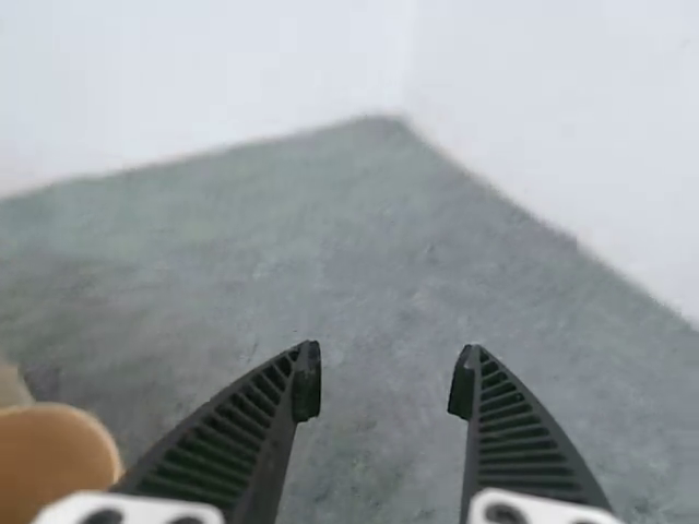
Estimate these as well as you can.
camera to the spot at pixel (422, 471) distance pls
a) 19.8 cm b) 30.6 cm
b) 30.6 cm
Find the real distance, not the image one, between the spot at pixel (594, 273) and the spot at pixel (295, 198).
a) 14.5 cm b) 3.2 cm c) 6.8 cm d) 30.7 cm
d) 30.7 cm
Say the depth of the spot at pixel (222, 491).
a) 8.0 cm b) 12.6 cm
a) 8.0 cm
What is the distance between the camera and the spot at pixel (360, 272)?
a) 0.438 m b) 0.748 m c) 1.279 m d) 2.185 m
a) 0.438 m
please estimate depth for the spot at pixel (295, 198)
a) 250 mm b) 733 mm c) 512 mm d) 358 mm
c) 512 mm
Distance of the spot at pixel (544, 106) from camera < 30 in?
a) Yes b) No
a) Yes
